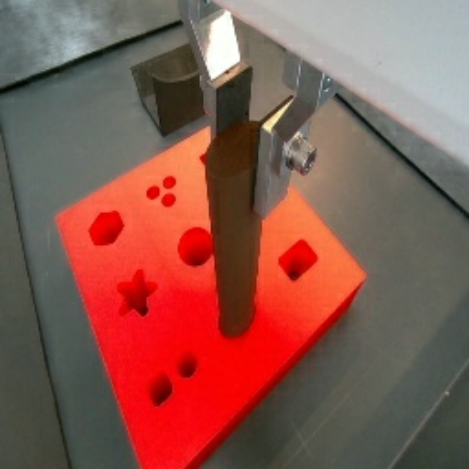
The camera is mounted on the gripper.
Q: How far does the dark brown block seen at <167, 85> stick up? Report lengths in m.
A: Approx. 0.068 m.
